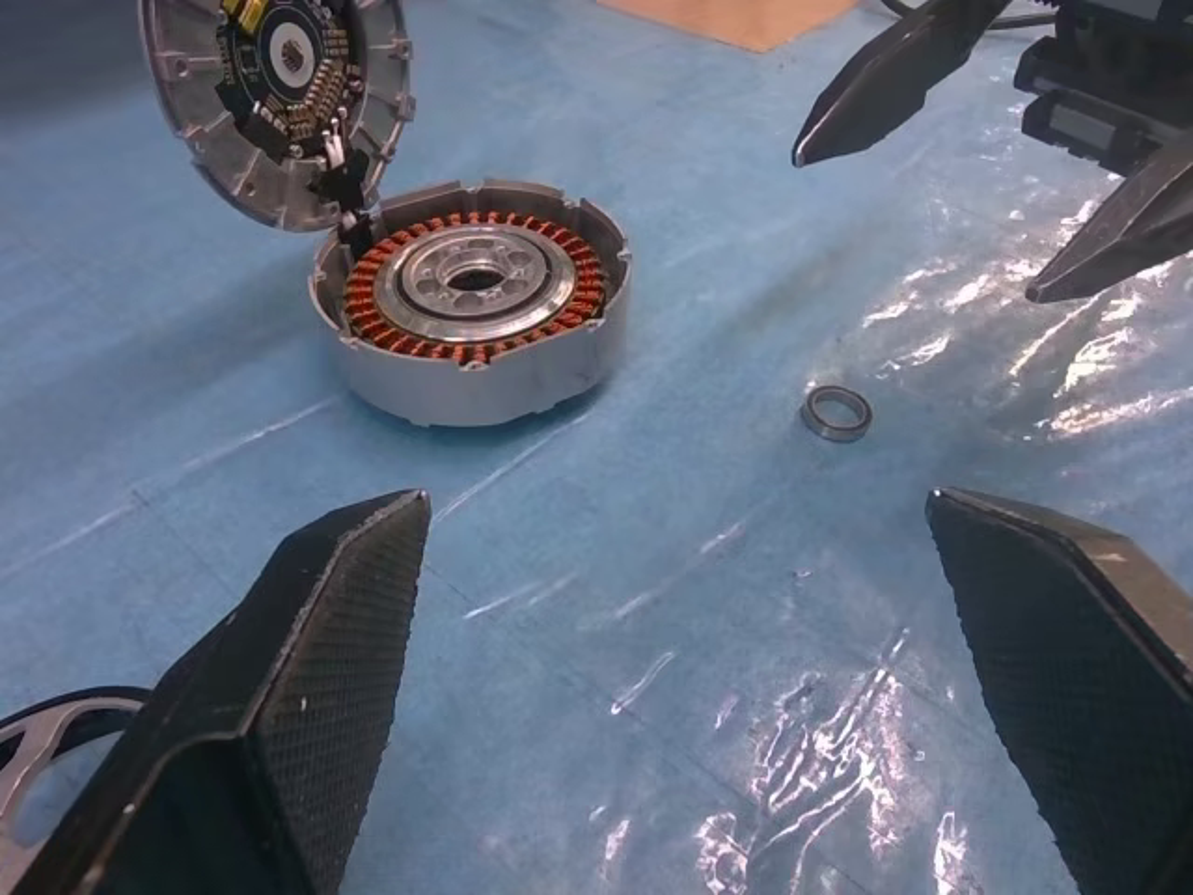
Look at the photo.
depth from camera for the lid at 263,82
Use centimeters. Approx. 19.6 cm.
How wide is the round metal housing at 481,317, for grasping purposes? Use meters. Approx. 0.086 m.
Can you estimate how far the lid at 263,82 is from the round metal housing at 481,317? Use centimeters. Approx. 8.5 cm.
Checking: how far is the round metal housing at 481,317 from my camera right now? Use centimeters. Approx. 20.6 cm.
